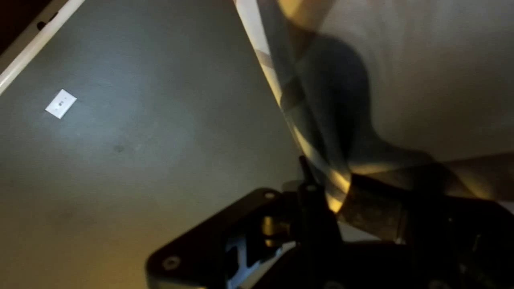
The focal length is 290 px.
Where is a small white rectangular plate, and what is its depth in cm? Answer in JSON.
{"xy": [61, 104], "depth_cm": 134.3}
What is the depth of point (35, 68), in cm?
131.6
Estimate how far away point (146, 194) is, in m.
1.414
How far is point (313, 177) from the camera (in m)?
0.140
